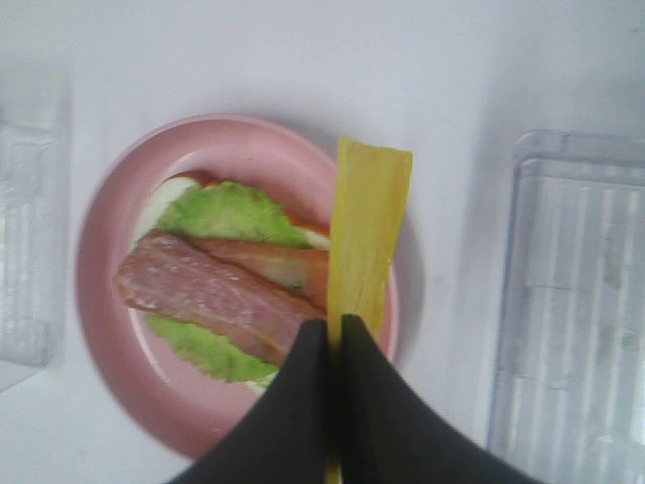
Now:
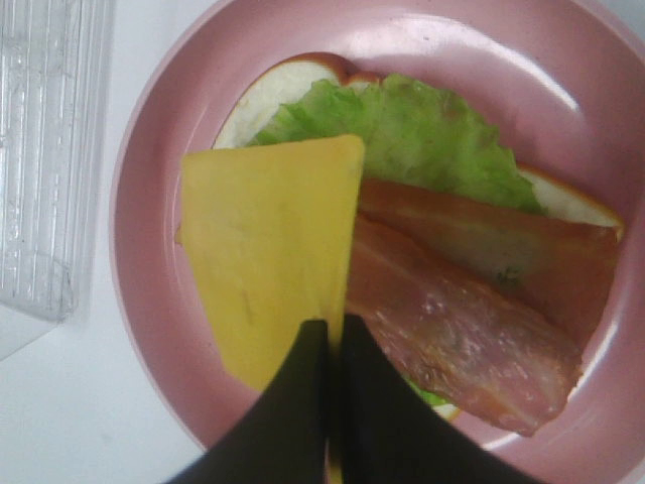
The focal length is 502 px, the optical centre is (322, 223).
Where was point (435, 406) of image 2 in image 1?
[276, 374]
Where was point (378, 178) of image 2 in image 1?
[226, 238]
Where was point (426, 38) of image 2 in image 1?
[250, 157]
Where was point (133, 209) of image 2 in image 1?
[86, 275]
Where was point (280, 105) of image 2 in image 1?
[169, 202]
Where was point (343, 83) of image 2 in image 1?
[202, 187]
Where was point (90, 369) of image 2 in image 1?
[66, 398]
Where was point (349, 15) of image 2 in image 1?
[206, 148]
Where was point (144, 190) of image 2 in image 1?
[93, 262]
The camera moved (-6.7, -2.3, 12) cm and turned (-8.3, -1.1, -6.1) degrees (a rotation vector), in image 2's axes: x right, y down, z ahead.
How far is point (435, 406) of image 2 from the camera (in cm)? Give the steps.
In image 1: (276, 374)
Lens distortion: small
Corrected for the turn = (276, 374) rotated by (8.3, 1.1, 6.1) degrees = (276, 292)
Shift in x = 276 − 435 = -159 px
Pixels from centre = 276 − 322 = -46 px
Depth = (focal length × move right − pixels from centre × move ahead) / shift = (502 × (-6.7) − (-46) × 12) / (-159) = (-3363.4 − (-552)) / (-159) = -2811.4 / (-159) = 17.7 cm
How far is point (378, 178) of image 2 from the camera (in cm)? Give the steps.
In image 1: (226, 238)
Lens distortion: small
Corrected for the turn = (226, 238) rotated by (8.3, 1.1, 6.1) degrees = (238, 155)
Shift in x = 238 − 378 = -140 px
Pixels from centre = 238 − 322 = -84 px
Depth = (focal length × move right − pixels from centre × move ahead) / shift = (502 × (-6.7) − (-84) × 12) / (-140) = (-3363.4 − (-1008)) / (-140) = -2355.4 / (-140) = 16.8 cm
